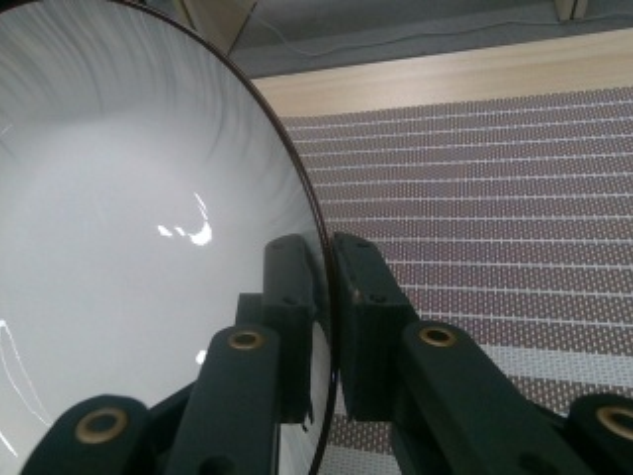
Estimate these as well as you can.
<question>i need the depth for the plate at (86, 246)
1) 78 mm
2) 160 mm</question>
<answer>2</answer>
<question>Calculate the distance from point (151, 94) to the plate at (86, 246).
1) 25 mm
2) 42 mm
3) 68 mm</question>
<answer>3</answer>
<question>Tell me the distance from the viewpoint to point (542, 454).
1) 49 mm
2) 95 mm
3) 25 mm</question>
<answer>1</answer>
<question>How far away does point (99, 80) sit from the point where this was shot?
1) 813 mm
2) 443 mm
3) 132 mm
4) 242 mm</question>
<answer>3</answer>
